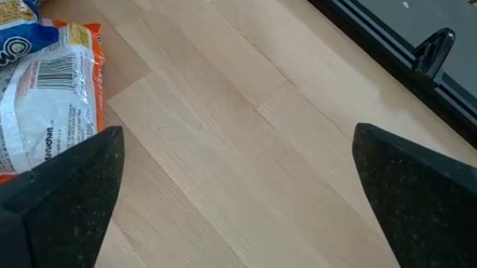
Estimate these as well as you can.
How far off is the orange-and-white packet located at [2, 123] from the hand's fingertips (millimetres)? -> 148 mm
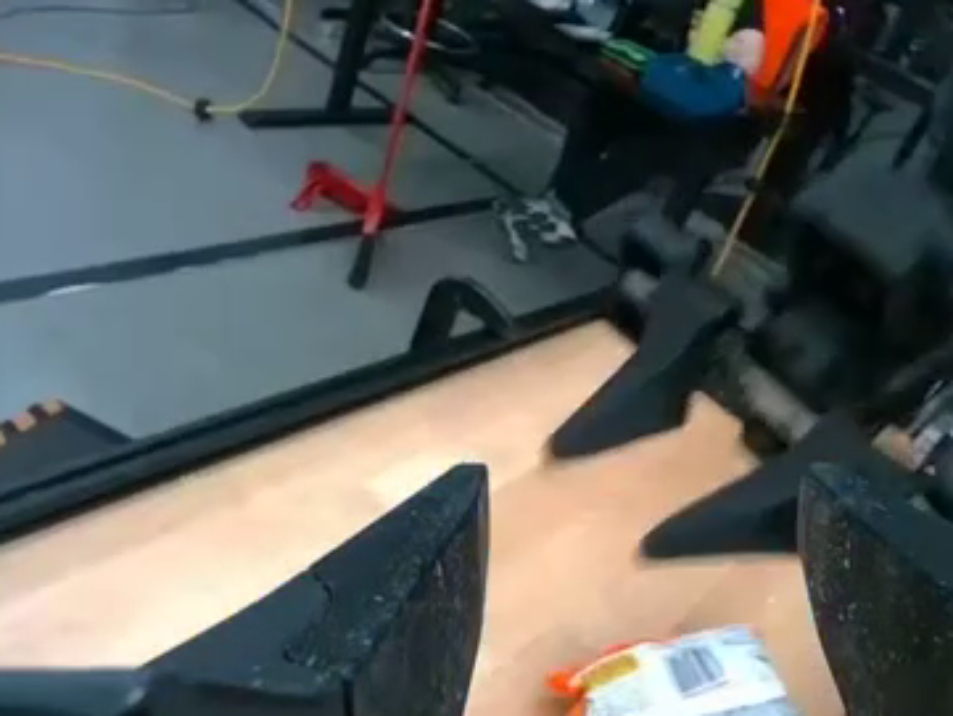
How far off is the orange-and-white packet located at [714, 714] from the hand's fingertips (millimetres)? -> 351 mm
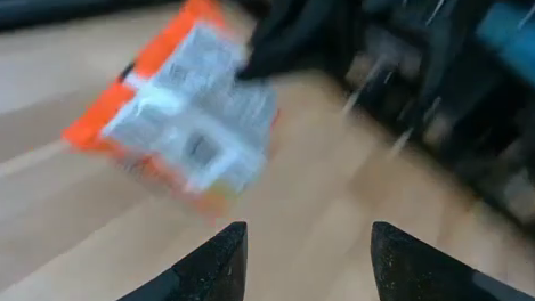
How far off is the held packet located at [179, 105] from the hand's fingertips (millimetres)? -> 153 mm
